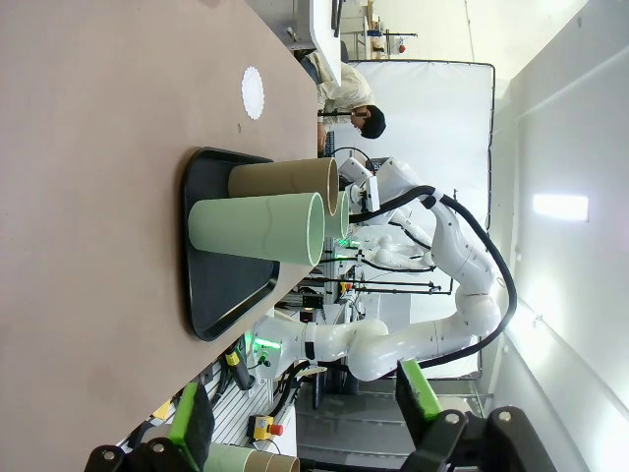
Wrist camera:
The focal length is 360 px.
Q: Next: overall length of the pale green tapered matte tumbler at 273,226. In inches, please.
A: Approximately 6.4 inches
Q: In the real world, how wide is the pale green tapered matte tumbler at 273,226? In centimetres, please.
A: Approximately 6.8 centimetres
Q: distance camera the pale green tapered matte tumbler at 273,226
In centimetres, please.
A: Approximately 37.1 centimetres
